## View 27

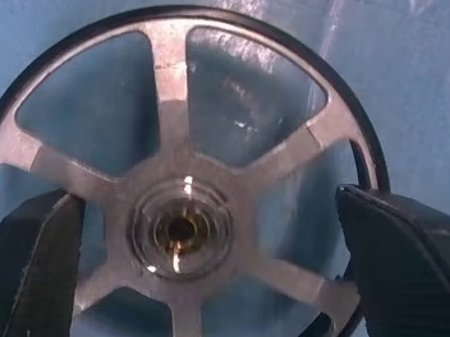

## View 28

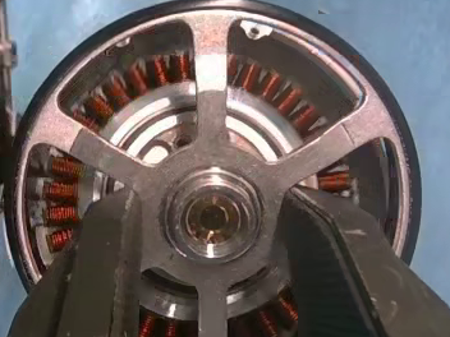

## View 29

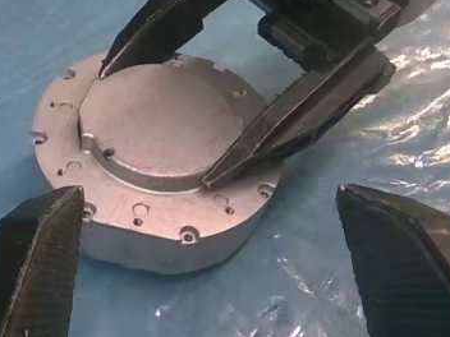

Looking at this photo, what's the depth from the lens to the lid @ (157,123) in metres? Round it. 0.18 m or so.
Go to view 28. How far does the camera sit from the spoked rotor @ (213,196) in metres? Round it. Around 0.10 m.
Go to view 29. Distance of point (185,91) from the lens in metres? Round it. 0.19 m.
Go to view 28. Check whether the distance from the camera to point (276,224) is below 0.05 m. No.
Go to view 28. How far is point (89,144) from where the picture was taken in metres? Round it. Somewhere near 0.10 m.
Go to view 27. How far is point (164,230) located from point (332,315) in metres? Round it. About 0.04 m.
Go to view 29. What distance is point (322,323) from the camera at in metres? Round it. It's roughly 0.18 m from the lens.
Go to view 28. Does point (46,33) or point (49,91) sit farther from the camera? That would be point (46,33).
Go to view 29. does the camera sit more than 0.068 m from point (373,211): Yes.
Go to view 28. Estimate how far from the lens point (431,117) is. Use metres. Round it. Estimated at 0.17 m.
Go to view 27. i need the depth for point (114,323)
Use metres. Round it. Approximately 0.12 m.
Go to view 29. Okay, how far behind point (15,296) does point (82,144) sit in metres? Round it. Roughly 0.11 m farther from the camera.
